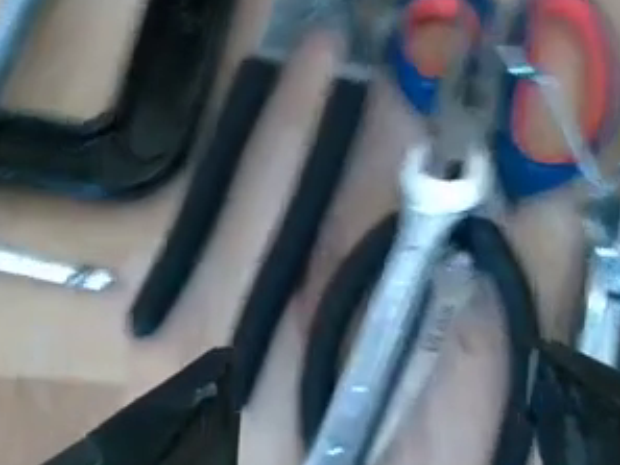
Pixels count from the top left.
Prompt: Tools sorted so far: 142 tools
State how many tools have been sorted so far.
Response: So far, 142 tools have been sorted.

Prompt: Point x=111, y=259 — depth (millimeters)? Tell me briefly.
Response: Close to 211 mm.

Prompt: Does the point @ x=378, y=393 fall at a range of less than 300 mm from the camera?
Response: yes

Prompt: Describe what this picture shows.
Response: A blurry close-up shows assorted hand tools lying on a light wooden surface, with dark gripper fingers at the bottom edge.

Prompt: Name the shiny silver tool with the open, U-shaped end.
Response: It is a wrench.

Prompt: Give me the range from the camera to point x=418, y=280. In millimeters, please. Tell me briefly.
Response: Point x=418, y=280 sits about 194 mm away.

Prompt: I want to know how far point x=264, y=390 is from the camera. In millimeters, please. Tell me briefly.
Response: Approximately 197 mm.

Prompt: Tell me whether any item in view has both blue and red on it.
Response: Yes, there is.

